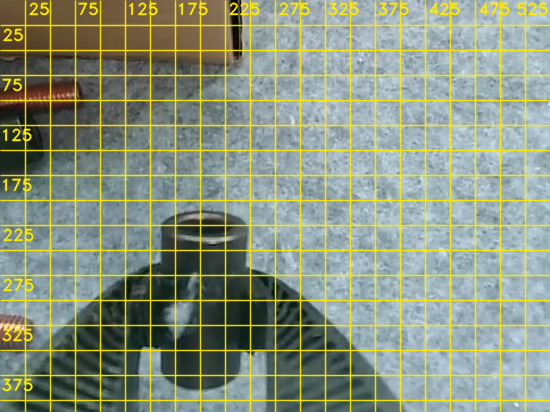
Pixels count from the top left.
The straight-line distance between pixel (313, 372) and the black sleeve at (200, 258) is 1.2 in.
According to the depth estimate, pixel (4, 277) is 6.1 in from the camera.
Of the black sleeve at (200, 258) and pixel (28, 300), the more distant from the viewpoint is pixel (28, 300).
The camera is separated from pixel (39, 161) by 6.5 in.
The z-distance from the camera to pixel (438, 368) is 5.9 in.
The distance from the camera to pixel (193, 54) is 6.7 in.
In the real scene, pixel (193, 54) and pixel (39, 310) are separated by 3.7 in, point to point.
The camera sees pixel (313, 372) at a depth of 3.7 in.
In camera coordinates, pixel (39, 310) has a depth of 6.0 in.
